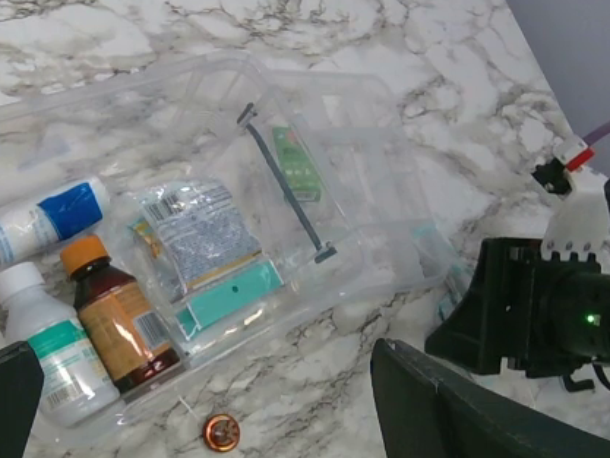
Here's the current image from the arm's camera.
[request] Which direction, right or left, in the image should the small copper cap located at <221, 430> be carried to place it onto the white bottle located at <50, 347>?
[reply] left
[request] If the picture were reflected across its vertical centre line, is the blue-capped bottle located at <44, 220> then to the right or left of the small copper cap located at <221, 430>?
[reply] right
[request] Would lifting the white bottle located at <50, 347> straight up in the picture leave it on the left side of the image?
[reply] yes
